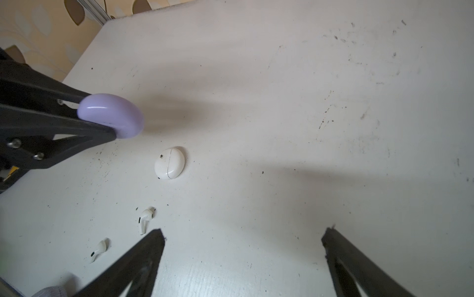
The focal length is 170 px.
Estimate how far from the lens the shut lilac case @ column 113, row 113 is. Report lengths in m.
0.140 m
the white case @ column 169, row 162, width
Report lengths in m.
0.049 m
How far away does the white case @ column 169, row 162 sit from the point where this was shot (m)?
0.260 m
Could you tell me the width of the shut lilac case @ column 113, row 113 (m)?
0.027 m
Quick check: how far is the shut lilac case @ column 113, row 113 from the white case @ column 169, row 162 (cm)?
13.1 cm
